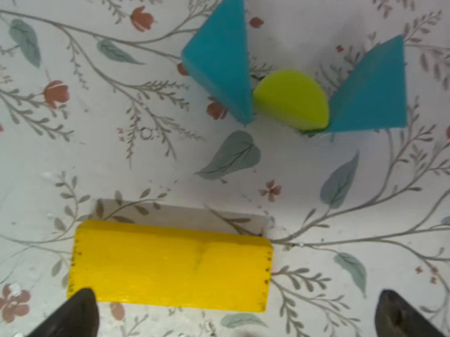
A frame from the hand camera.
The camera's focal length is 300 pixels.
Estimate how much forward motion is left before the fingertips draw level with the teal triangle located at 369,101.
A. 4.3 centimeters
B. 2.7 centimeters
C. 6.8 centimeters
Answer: C
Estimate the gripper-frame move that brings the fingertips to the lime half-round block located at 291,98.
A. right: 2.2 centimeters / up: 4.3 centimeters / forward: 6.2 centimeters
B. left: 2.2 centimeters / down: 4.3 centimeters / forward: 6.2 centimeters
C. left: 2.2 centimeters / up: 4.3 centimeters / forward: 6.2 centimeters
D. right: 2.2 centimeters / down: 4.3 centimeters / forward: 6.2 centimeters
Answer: A
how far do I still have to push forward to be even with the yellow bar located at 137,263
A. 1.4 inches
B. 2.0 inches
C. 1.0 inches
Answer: A
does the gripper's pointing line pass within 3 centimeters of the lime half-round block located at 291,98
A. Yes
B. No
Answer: B
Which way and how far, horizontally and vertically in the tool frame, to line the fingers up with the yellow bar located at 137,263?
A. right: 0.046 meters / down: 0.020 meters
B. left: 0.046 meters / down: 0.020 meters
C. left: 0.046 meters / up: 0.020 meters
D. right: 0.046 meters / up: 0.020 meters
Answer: B
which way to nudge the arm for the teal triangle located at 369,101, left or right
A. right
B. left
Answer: A
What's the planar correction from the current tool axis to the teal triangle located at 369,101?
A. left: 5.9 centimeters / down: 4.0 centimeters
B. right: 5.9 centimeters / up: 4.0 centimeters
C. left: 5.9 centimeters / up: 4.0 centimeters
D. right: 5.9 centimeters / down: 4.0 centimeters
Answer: B
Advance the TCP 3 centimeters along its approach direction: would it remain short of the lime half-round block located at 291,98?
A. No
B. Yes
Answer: B
